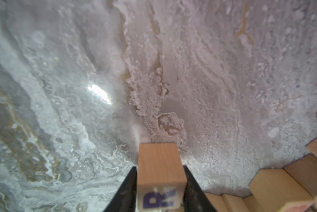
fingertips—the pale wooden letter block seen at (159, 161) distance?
1.9 cm.
